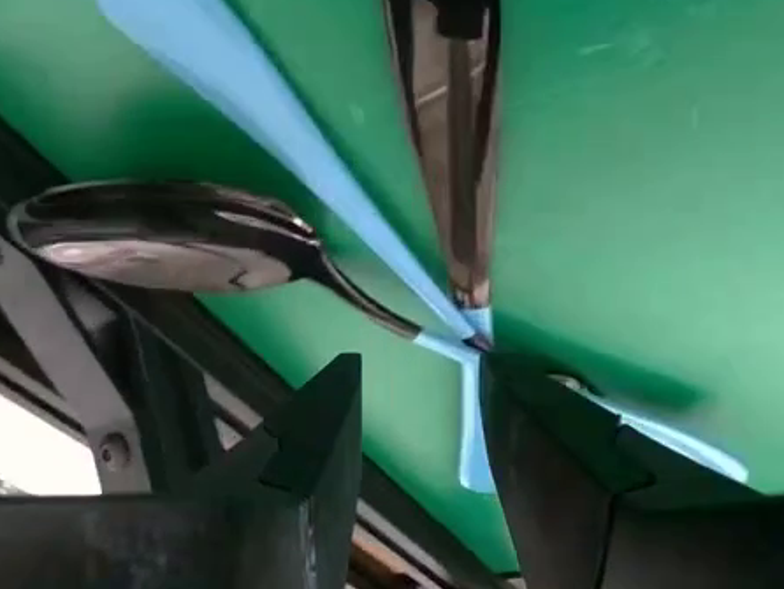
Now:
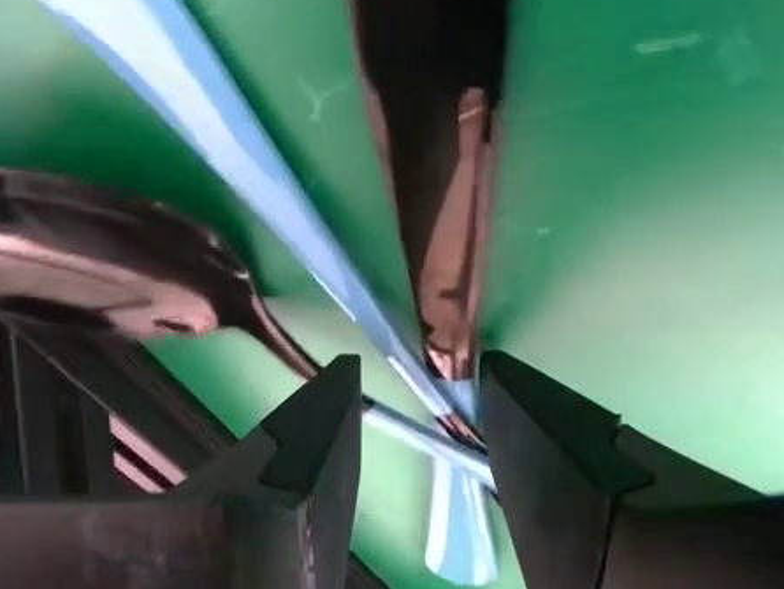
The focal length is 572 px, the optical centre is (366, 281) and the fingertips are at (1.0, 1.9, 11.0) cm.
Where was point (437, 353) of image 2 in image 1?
[460, 291]
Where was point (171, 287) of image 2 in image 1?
[260, 256]
